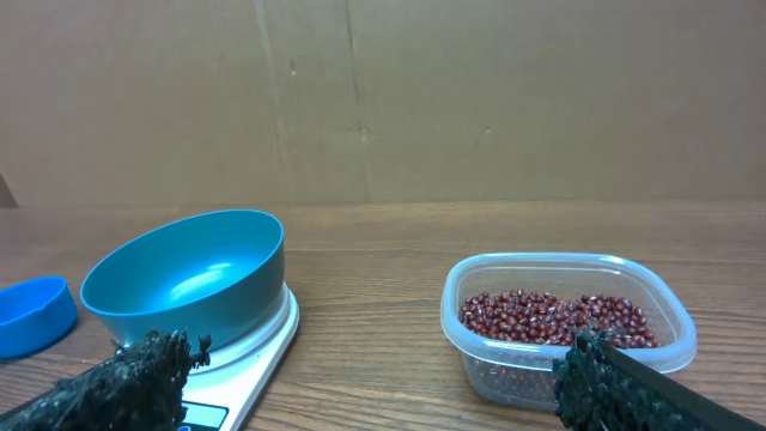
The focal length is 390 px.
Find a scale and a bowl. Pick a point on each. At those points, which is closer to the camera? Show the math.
Scale: pixel (224, 388), depth ≈ 30.2 cm
Bowl: pixel (189, 280), depth ≈ 40.6 cm
Compare the depths: 30.2 < 40.6
Closer to the camera: scale
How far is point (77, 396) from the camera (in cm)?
6.2
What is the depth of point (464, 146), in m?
0.586
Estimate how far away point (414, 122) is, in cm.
58.8
